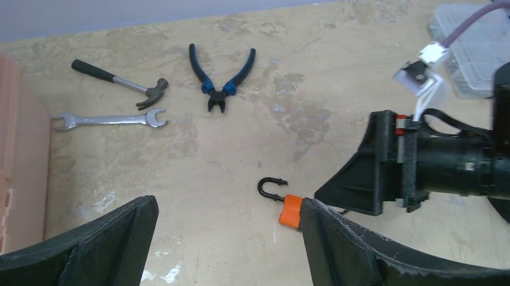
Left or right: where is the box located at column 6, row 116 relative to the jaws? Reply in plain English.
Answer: Left, as far as I can tell.
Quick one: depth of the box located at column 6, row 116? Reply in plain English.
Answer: Maybe 302 mm.
